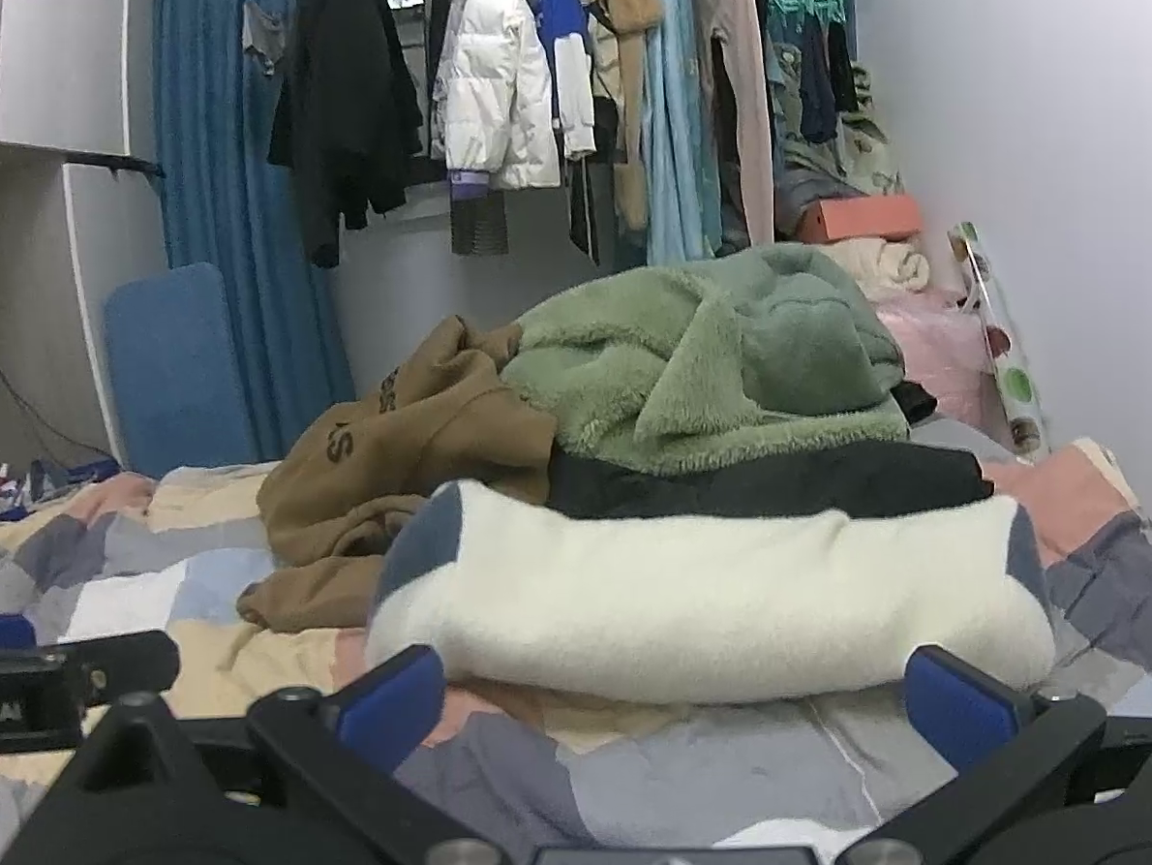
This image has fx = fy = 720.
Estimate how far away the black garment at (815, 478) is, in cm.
77.3
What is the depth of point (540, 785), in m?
0.417
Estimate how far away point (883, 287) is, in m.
2.036
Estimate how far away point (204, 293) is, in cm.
153.3
